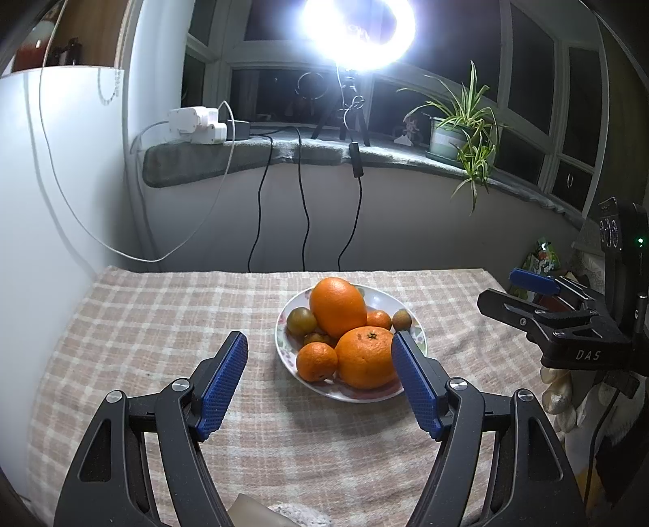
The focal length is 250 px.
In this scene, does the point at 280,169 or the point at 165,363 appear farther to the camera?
the point at 280,169

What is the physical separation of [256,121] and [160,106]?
702 mm

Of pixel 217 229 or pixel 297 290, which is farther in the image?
pixel 217 229

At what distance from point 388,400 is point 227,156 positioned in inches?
18.62

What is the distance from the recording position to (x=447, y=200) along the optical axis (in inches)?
20.64

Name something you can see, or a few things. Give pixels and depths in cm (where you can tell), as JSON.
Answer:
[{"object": "ring light", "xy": [357, 28]}, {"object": "potted plant", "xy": [450, 137], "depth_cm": 49.0}, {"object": "checked cloth", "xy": [154, 324], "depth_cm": 28.3}, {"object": "white flowered plate", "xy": [417, 338]}, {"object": "power strip", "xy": [199, 125], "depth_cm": 35.7}]

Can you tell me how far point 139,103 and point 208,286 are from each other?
463mm

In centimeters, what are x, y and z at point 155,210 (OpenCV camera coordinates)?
(-36.8, -13.1, 45.8)

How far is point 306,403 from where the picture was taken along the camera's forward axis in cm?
23.1

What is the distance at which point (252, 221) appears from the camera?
0.50 metres

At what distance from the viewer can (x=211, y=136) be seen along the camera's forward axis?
0.39 meters

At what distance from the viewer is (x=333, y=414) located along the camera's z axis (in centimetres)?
22.2

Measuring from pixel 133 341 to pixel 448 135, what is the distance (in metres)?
0.75

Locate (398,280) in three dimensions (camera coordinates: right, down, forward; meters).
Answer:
(0.141, 0.019, 0.431)

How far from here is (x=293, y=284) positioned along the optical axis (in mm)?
392

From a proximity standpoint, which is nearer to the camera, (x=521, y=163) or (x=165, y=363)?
(x=165, y=363)

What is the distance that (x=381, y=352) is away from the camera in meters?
0.21

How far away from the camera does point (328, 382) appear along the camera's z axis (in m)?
0.23
